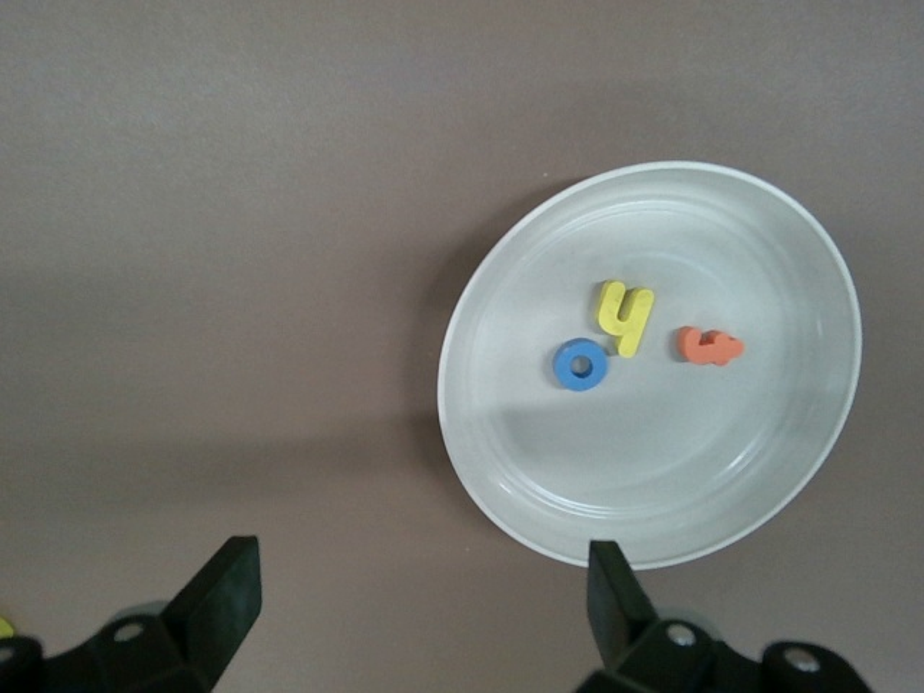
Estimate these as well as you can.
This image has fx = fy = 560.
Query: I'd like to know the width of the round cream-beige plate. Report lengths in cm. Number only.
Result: 19.7
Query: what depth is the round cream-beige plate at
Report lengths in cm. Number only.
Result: 25.2
